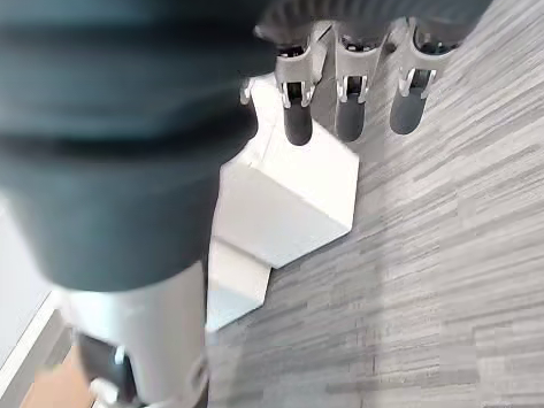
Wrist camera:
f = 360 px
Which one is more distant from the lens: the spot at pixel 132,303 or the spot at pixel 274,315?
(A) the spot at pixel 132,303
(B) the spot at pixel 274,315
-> (B) the spot at pixel 274,315
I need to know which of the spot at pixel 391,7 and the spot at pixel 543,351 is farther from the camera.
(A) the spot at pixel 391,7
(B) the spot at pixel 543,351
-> (B) the spot at pixel 543,351
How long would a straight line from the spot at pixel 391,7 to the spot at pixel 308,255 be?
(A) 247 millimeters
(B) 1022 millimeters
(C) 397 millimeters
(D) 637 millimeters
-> (B) 1022 millimeters
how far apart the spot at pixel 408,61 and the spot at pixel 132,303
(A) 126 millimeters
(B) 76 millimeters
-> (A) 126 millimeters
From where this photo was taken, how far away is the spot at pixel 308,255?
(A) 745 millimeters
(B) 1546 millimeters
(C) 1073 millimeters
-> (C) 1073 millimeters
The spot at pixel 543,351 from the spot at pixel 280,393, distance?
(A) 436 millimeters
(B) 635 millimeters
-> (B) 635 millimeters
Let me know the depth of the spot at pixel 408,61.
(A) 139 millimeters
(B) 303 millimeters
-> (A) 139 millimeters
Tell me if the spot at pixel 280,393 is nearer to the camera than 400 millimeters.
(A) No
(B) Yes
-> (A) No
